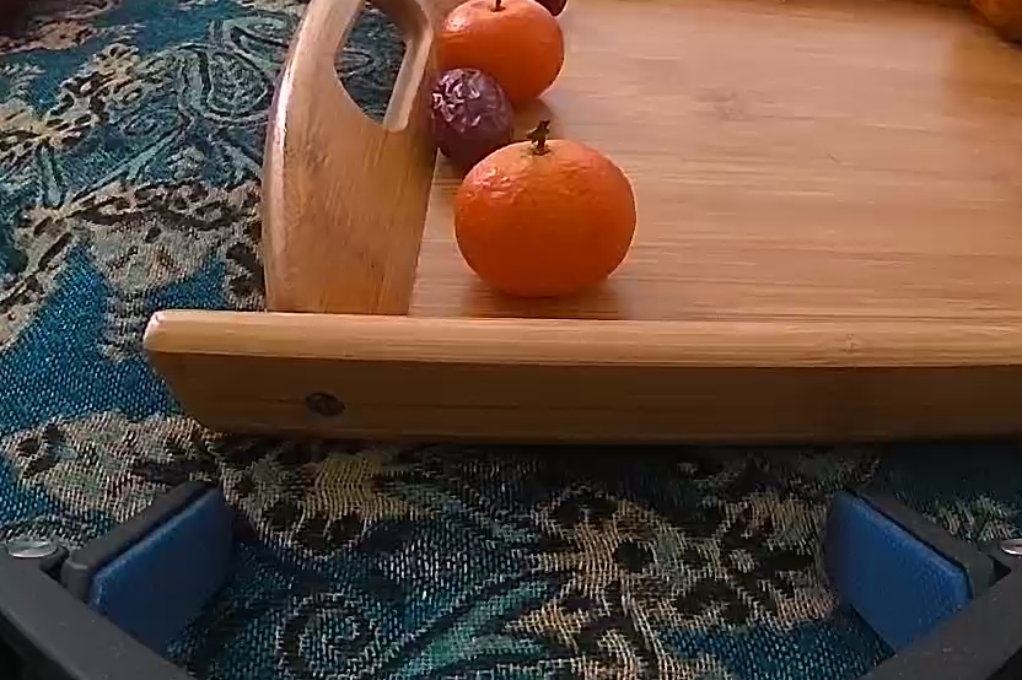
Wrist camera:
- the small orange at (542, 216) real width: 36 millimeters
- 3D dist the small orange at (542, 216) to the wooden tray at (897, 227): 98 millimeters
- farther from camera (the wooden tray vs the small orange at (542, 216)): the wooden tray
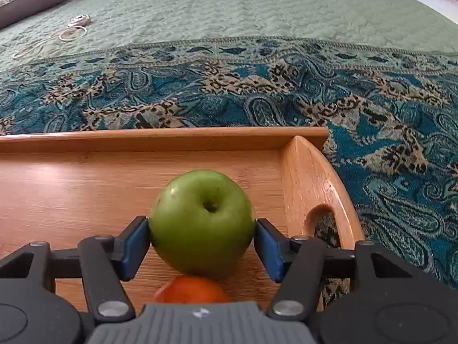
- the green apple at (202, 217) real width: 46 millimeters
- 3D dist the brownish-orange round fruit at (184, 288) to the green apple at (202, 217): 35 millimeters
